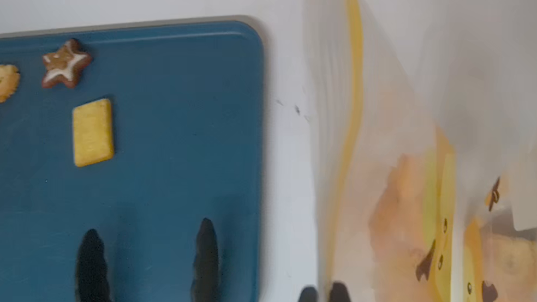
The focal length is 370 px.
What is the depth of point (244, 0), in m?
0.396
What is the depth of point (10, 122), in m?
0.370
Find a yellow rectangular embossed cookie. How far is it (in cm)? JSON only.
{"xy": [93, 115], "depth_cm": 35.7}
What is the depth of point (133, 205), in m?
0.335
